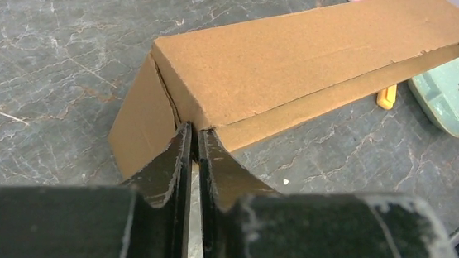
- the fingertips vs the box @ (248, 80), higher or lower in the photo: lower
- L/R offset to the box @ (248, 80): right: 2.6 centimetres
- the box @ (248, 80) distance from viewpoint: 16.1 centimetres
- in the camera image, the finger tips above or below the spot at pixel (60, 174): above
